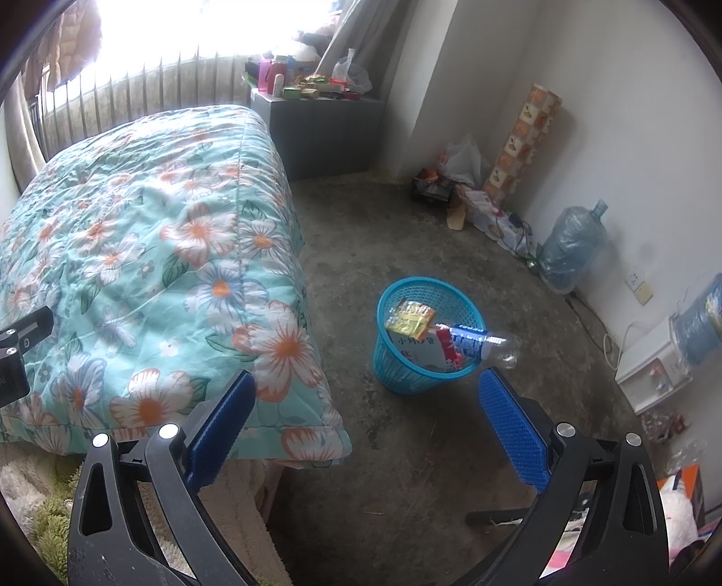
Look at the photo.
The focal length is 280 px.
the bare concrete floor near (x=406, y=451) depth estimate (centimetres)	59.1
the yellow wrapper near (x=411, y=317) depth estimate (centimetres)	56.9
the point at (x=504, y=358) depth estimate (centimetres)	47.9
